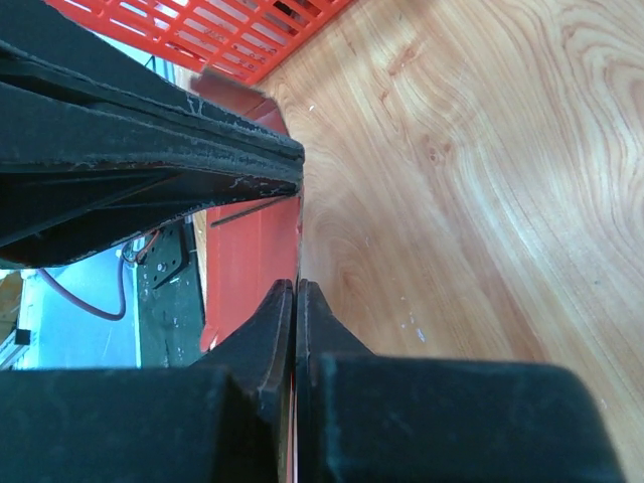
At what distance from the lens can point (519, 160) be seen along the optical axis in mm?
263

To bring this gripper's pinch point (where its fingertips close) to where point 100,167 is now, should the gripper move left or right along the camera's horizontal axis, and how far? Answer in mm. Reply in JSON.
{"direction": "left", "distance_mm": 26}

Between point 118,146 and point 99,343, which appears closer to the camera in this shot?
point 118,146

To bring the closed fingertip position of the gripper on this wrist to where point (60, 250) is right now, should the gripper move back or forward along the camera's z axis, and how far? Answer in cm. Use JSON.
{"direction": "back", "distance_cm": 3.2}

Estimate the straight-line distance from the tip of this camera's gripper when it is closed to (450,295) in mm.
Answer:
155

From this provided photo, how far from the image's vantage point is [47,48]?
75 mm

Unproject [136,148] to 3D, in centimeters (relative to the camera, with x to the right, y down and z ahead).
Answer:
(-3.7, -1.9, 8.4)

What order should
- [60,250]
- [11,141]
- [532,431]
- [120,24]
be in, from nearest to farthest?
[532,431] < [11,141] < [60,250] < [120,24]

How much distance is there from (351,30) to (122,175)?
34.3 centimetres

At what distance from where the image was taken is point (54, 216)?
0.323 ft

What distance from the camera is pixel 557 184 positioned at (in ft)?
0.81

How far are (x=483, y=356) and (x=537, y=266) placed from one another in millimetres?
59

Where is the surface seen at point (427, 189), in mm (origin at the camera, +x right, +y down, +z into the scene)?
(71, -35, 299)

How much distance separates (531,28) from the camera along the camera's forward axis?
0.28 m

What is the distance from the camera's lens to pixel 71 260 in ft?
0.39

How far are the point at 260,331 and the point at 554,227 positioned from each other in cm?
20.4

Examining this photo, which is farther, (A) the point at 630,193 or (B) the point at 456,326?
(B) the point at 456,326

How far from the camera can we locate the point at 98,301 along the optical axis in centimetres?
60.2

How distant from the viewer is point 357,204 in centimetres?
33.6

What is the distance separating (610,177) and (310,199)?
21.2cm

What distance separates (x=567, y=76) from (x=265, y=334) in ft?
0.82

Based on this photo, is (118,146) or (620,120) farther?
(620,120)

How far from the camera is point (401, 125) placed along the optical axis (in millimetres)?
325

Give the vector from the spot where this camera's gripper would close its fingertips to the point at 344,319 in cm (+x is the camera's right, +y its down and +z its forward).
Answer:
(3.2, 4.0, 17.1)

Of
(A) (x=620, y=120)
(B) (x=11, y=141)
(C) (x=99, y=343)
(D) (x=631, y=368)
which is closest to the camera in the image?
(B) (x=11, y=141)

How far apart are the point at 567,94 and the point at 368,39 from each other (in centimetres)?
17.6

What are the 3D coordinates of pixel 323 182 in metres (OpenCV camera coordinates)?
(0.001, -0.050, 0.365)
